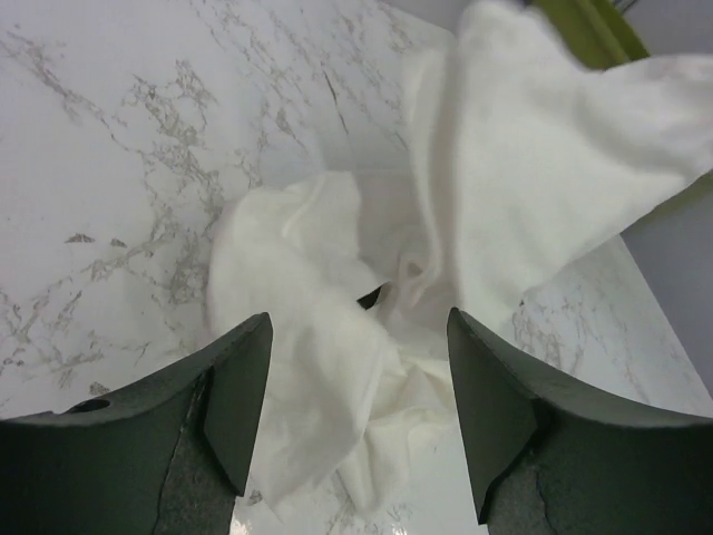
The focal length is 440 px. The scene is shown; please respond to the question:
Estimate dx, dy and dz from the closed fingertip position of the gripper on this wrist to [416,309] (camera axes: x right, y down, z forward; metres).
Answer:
(0.036, 0.007, 0.136)

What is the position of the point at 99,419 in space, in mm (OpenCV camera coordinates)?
(-37, 21, 61)

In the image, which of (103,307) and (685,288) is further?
(685,288)

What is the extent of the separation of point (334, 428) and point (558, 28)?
0.618 meters

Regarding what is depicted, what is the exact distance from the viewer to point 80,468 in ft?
0.172

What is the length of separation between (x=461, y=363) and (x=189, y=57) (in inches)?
14.49

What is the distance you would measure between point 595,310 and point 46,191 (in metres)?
0.583

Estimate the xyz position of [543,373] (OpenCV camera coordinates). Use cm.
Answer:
(3.8, 2.2, 9.1)

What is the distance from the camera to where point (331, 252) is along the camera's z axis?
1.011 ft

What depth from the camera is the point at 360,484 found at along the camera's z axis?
0.275 meters

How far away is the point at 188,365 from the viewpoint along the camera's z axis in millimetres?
98

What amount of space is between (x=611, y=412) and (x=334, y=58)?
506mm

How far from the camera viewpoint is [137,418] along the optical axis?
0.211 feet

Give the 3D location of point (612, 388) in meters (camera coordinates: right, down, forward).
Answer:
(0.288, 0.137, 0.498)

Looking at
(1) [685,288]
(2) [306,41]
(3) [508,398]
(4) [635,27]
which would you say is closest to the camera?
(3) [508,398]

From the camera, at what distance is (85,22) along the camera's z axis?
1.083ft

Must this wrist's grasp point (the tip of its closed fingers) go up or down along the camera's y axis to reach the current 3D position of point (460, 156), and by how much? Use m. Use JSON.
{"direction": "up", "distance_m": 0.082}

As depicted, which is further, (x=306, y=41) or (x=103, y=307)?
(x=306, y=41)

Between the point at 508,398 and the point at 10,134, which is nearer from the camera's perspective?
the point at 508,398

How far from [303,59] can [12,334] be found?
37.0cm

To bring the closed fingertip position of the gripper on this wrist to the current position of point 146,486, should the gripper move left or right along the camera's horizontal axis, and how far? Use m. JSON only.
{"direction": "left", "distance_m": 0.031}

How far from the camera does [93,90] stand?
30.8 cm

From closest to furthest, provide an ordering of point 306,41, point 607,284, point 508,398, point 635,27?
1. point 508,398
2. point 306,41
3. point 607,284
4. point 635,27

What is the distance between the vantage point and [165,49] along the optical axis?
1.187 feet

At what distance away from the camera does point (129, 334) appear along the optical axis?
250 mm

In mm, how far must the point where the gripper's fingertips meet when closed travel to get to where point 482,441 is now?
58

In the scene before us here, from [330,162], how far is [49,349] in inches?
10.56
